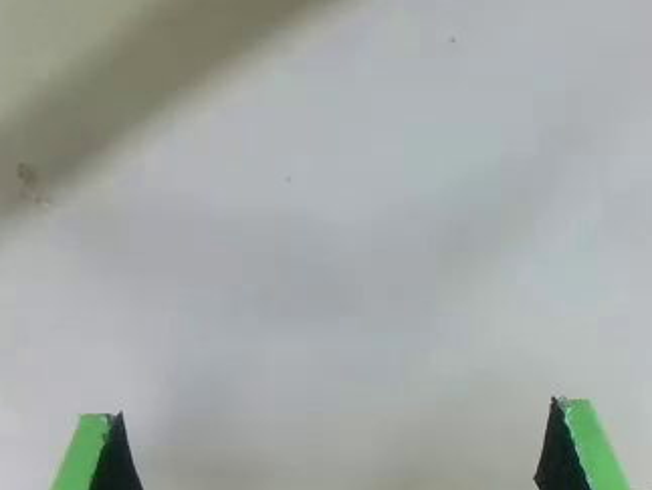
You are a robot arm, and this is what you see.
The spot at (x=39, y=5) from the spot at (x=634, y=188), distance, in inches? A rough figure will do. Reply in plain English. My estimate is 9 inches.
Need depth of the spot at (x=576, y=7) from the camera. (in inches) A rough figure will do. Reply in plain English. Looks like 9 inches.
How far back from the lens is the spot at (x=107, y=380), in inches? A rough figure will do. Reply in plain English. The spot at (x=107, y=380) sits about 10 inches away.
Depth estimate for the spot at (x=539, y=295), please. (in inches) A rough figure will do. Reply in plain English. Depth: 9 inches.
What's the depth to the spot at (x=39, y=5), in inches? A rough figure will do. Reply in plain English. Depth: 10 inches.
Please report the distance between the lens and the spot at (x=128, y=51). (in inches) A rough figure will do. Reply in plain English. Maybe 10 inches.
